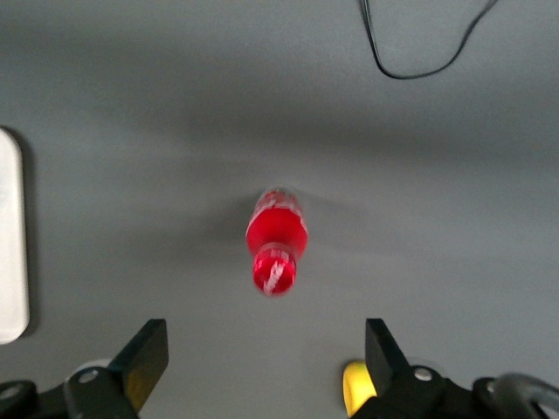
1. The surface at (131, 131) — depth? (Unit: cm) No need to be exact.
37 centimetres
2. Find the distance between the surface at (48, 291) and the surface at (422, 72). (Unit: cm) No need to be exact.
51 centimetres
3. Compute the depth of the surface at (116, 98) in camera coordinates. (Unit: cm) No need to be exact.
36 centimetres
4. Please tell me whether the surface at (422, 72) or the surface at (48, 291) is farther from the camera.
The surface at (48, 291)
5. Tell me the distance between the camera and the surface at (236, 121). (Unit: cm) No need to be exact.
37 centimetres
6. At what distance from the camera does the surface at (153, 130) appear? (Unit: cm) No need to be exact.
37 centimetres
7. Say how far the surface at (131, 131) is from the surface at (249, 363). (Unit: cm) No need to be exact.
32 centimetres
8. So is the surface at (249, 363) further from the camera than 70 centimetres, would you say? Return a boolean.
False
